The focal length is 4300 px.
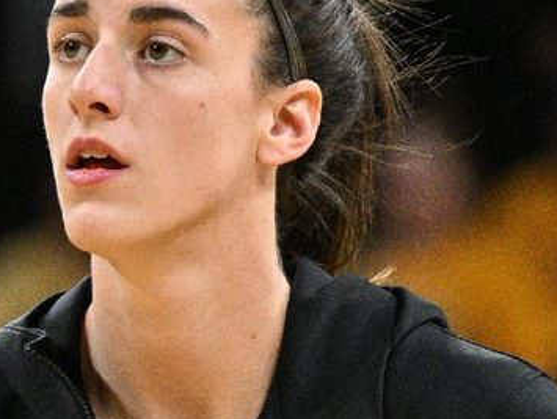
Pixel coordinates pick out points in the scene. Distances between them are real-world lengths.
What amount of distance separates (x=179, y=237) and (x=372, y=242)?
23.7 ft

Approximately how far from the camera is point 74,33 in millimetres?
6702

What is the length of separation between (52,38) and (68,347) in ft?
1.61

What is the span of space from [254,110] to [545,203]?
8.27 m

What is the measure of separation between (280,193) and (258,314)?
50 centimetres

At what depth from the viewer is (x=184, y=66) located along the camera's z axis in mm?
6565

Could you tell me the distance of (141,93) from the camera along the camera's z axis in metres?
6.48

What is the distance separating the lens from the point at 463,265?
14.2 metres

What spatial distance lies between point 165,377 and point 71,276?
7.38 meters

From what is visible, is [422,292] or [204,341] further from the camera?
[422,292]

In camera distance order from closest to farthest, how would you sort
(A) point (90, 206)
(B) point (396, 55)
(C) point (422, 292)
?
(A) point (90, 206), (B) point (396, 55), (C) point (422, 292)

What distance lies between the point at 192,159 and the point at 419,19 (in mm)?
9878

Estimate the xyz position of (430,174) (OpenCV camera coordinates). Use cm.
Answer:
(50, -11, 1412)

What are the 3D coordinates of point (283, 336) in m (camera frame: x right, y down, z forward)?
(0.01, 0.20, 6.79)

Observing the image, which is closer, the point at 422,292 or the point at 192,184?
the point at 192,184

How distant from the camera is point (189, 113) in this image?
6.53m

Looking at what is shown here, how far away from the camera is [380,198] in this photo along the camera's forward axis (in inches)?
340

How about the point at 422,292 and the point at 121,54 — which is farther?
the point at 422,292

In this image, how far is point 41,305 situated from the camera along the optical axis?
23.0ft

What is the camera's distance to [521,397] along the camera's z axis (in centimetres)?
630

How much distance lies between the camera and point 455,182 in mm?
14285

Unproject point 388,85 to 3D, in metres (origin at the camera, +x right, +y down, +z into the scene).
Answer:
(0.19, -0.22, 7.52)

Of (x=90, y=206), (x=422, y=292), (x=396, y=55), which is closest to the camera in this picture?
(x=90, y=206)
